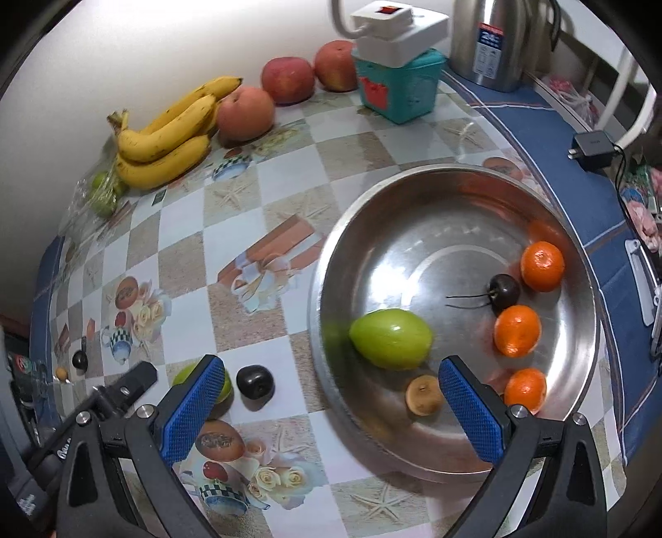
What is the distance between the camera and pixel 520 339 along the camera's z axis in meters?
0.130

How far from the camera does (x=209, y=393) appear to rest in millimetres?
90

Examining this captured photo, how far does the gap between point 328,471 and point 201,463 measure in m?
0.116

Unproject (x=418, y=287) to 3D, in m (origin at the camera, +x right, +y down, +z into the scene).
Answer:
(0.066, 0.002, 0.182)

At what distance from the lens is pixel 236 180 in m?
0.242

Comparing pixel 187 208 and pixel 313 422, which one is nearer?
pixel 313 422

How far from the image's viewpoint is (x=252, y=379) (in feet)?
0.529

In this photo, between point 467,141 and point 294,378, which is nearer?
point 294,378

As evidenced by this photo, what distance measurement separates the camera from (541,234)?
160 mm

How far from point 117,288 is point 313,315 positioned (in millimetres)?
269

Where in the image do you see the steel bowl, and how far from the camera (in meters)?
(455, 199), 0.186 meters

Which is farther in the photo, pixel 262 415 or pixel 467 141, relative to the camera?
pixel 467 141

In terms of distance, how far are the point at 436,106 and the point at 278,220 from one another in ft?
0.804

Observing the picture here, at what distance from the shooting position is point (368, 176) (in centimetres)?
21.6

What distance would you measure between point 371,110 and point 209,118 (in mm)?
205

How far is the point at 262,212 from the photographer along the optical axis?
0.223 m

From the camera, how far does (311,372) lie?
17.7 cm

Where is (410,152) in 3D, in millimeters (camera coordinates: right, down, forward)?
(80, -131, 219)
